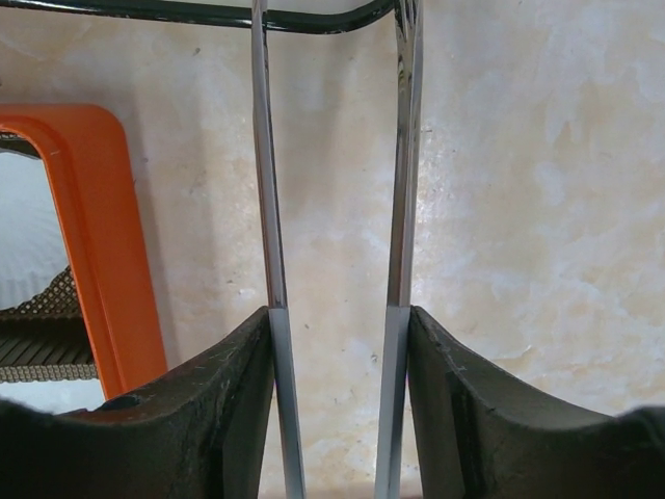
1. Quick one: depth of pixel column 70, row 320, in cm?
roughly 22.7 cm
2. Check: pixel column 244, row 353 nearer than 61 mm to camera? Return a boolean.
false
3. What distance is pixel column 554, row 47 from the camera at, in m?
roughly 0.199 m
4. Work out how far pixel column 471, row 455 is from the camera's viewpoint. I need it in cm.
roughly 6.8 cm
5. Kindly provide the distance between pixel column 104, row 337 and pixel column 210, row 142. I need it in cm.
roughly 9.5 cm
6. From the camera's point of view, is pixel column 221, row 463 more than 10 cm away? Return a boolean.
false
